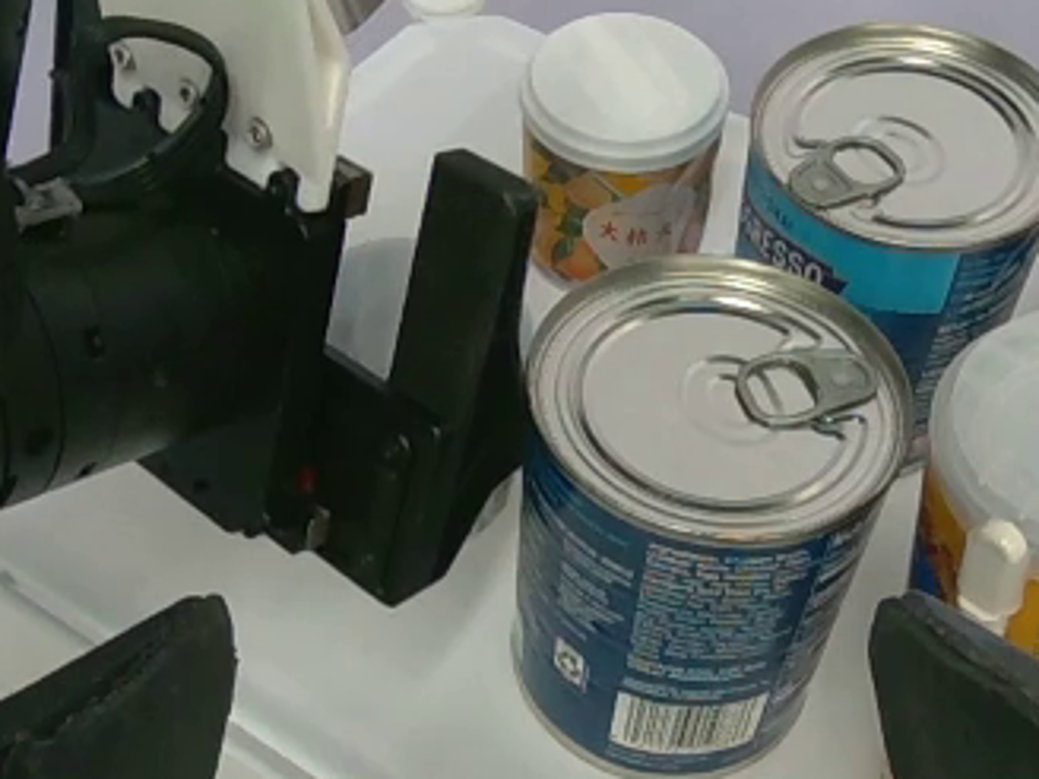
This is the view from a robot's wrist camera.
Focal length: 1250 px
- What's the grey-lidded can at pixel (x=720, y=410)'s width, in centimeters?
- 7.6 cm
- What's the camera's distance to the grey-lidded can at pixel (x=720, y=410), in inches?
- 10.8 in
